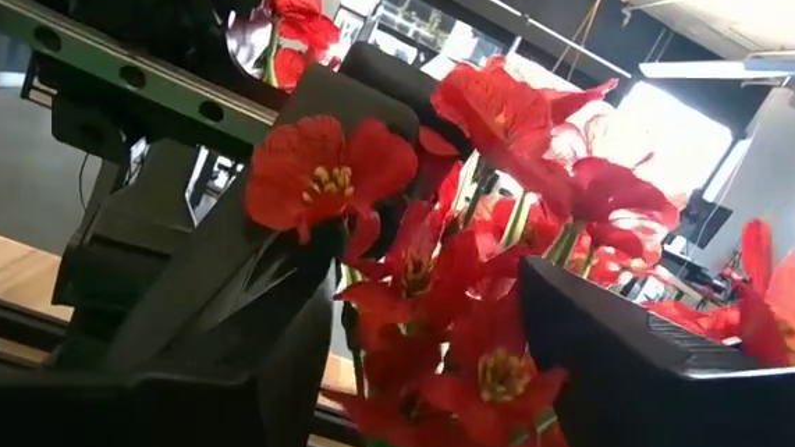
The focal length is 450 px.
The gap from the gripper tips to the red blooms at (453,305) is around 1.5 centimetres.
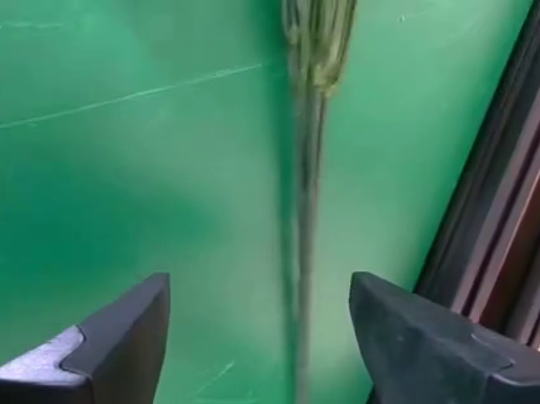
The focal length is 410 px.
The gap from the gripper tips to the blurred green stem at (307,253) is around 5.1 centimetres.
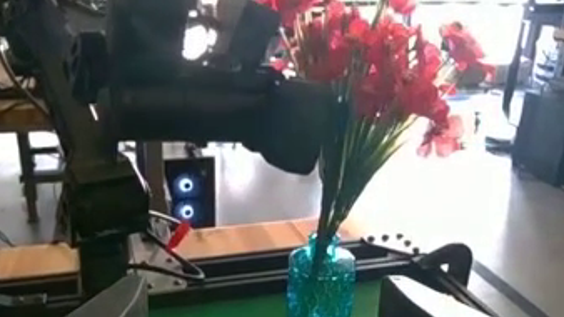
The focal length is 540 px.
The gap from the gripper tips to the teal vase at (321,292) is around 40.1 centimetres.
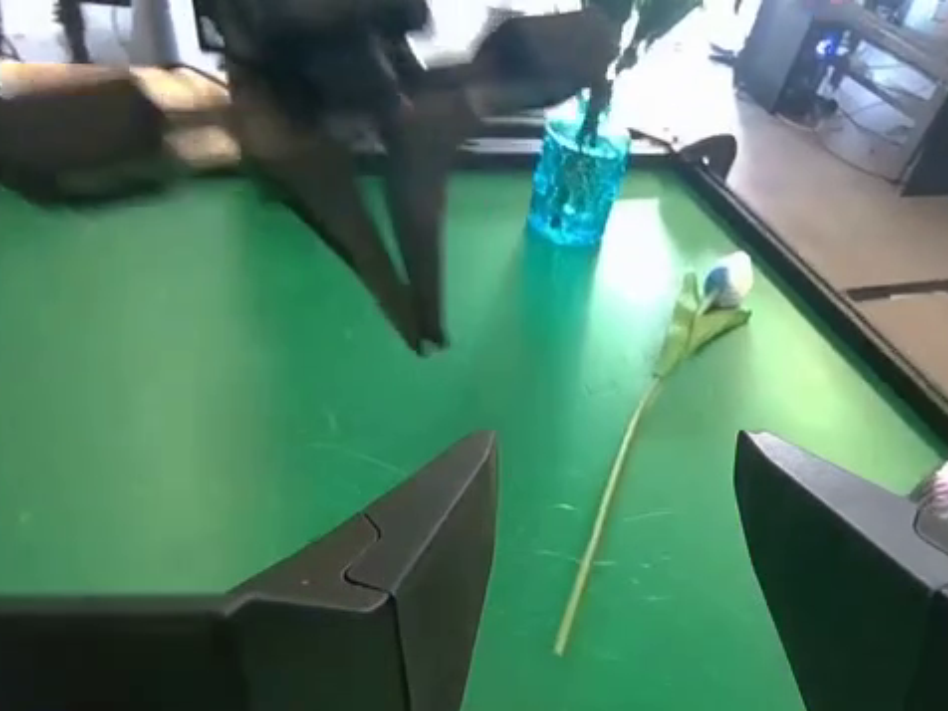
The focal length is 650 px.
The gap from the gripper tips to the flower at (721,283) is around 40.3 centimetres.
